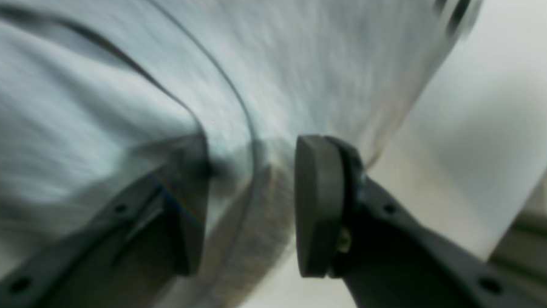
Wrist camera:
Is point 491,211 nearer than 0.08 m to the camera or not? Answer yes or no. No.
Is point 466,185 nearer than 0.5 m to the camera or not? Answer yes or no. Yes.
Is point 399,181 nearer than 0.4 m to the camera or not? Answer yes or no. Yes.
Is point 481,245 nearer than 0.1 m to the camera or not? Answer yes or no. No.
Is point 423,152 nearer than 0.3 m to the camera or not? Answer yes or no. Yes.
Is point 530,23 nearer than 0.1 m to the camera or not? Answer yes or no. No.
